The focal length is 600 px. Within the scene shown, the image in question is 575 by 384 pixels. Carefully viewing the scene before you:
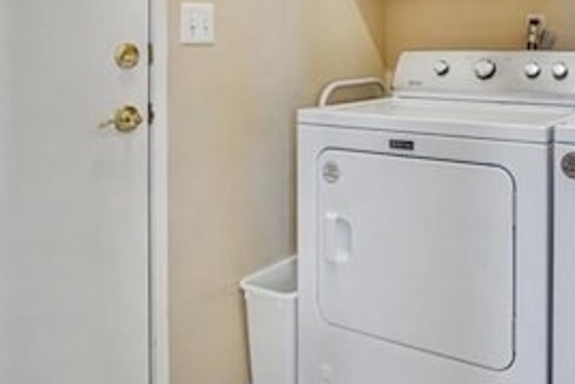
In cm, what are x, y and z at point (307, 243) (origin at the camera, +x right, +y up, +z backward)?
(8, -14, -183)

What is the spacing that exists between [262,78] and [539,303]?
1099 millimetres

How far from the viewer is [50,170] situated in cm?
155

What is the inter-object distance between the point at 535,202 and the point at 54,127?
1127 millimetres

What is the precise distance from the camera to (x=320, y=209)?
1.79 m

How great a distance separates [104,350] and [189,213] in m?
0.39

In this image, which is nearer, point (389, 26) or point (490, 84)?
point (490, 84)

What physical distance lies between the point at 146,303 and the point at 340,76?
1.02 metres

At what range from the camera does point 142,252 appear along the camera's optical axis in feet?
5.83

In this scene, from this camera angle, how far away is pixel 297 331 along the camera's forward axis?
1924 millimetres

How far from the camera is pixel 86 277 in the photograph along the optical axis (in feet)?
5.46

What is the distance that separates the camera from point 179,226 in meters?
1.83

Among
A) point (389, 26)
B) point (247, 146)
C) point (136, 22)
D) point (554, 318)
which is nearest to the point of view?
point (554, 318)

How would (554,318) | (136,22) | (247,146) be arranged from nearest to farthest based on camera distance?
(554,318), (136,22), (247,146)

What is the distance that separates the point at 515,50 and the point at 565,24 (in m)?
0.20

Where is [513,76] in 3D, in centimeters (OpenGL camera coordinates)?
(75, 38, -185)

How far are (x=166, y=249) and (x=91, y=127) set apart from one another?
40 cm

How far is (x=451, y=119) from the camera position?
1535 mm

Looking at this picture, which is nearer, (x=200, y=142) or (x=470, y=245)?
(x=470, y=245)

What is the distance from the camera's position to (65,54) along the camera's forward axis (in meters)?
1.52

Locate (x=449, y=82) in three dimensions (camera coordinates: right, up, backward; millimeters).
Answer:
(574, 386, -2028)

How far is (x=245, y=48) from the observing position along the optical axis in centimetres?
190
